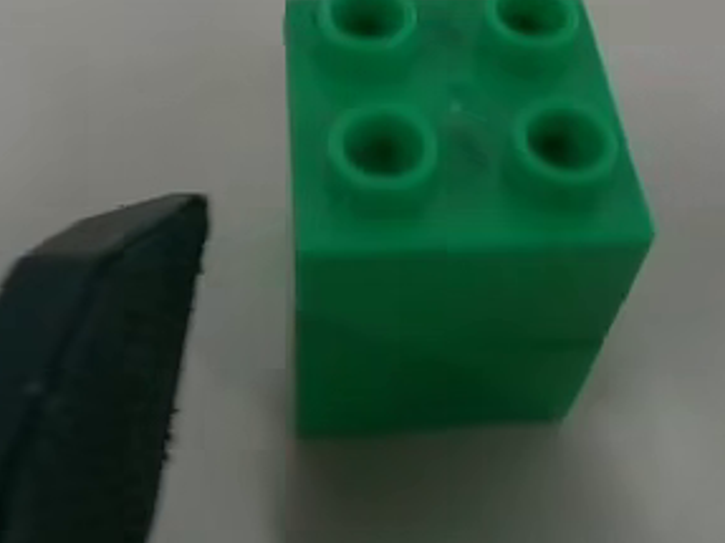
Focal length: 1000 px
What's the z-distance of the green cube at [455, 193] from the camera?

I'd estimate 93 mm.

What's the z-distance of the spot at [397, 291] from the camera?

I'd estimate 95 mm.

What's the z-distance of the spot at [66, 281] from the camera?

I'd estimate 74 mm.

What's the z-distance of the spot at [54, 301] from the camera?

I'd estimate 72 mm.

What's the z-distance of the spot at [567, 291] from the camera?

I'd estimate 97 mm.

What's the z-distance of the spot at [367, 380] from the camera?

I'd estimate 109 mm.

